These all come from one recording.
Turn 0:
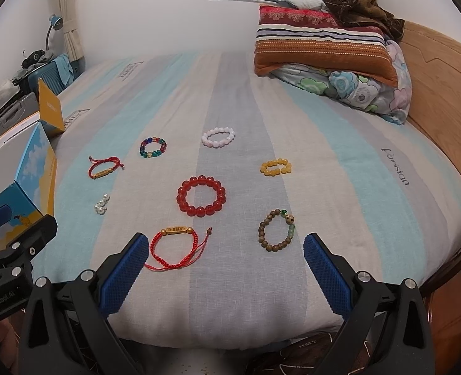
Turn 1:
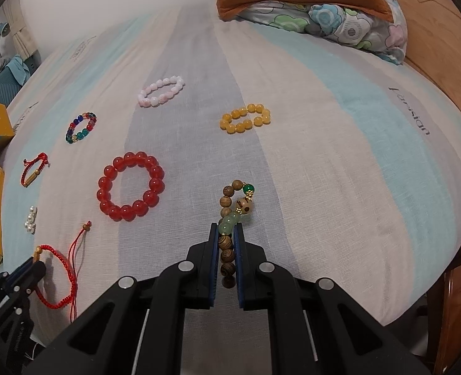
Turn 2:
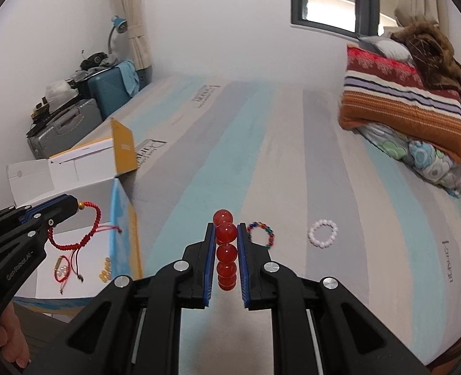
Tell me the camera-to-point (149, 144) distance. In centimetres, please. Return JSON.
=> {"result_cm": 64.0}
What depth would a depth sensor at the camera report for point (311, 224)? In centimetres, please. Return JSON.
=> {"result_cm": 39.2}
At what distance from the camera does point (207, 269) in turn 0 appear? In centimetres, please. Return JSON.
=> {"result_cm": 22.1}
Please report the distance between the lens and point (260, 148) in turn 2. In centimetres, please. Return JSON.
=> {"result_cm": 61.1}
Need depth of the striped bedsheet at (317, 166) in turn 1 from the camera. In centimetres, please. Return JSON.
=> {"result_cm": 18.0}
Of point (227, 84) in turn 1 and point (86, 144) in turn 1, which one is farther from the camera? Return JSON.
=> {"result": "point (227, 84) in turn 1"}
